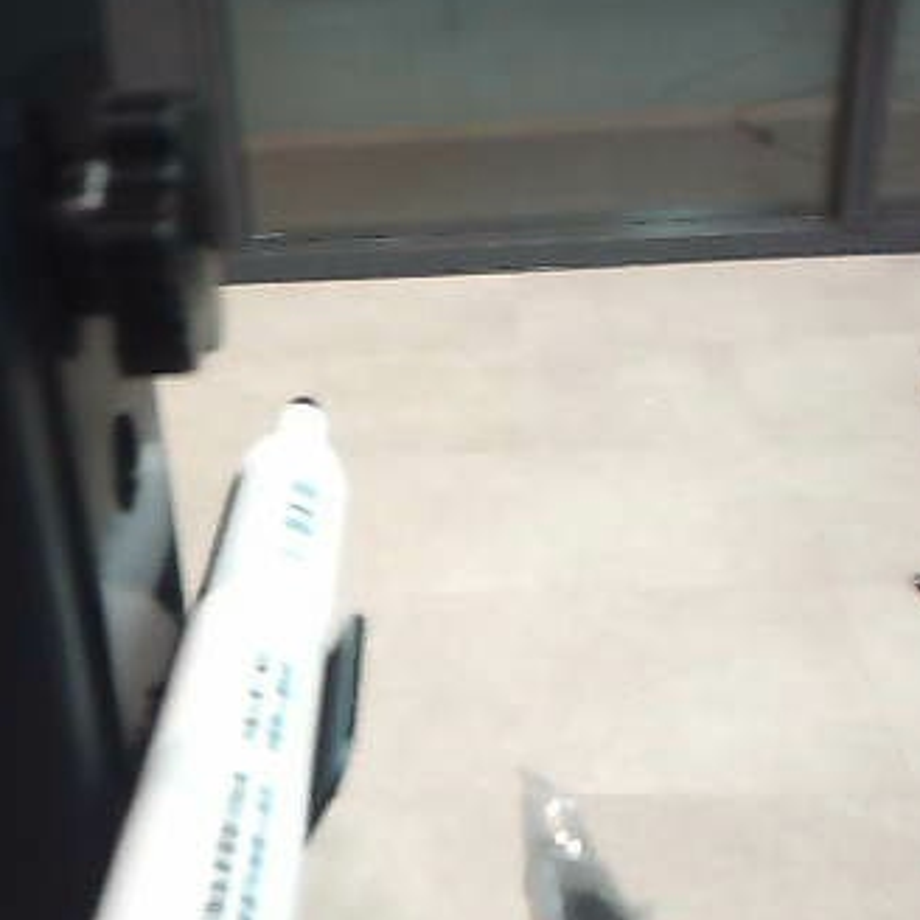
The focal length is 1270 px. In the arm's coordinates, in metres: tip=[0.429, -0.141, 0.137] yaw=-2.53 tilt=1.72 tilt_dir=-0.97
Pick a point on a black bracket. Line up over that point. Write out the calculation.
Black bracket: at (133, 256)
Where the gripper would land: (187, 886)
Offset right in the image ≈ 0.001 m
Offset up in the image ≈ 0.010 m
Image right, in the arm's axes = (cos(yaw), sin(yaw)) = (cos(-2.53), sin(-2.53)) = (-0.819, -0.574)
Image up, in the arm's axes = (-sin(yaw), cos(yaw)) = (0.574, -0.819)
Move = offset right · image right + offset up · image up = 0.001 · (-0.819, -0.574) + 0.010 · (0.574, -0.819) = (0.005, -0.009) m
Goal = tip + move = (0.429, -0.141) + (0.005, -0.009) = (0.434, -0.150) m
Distance to move = √(0.005² + (-0.009)²) = 0.010 m
Lined up already (within 0.02 m)? 0.010 < 0.02, so yes
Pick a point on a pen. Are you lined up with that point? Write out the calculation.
Pen: at (245, 736)
Where the gripper would land: (187, 886)
Offset right in the image ≈ 0.003 m
Offset up in the image ≈ 0.017 m
Image right, in the arm's axes = (cos(yaw), sin(yaw)) = (cos(-2.53), sin(-2.53)) = (-0.819, -0.574)
Image up, in the arm's axes = (-sin(yaw), cos(yaw)) = (0.574, -0.819)
Move = offset right · image right + offset up · image up = 0.003 · (-0.819, -0.574) + 0.017 · (0.574, -0.819) = (0.007, -0.016) m
Goal = tip + move = (0.429, -0.141) + (0.007, -0.016) = (0.436, -0.157) m
Distance to move = √(0.007² + (-0.016)²) = 0.017 m
Lined up (within 0.02 m)? 0.017 < 0.02, so yes
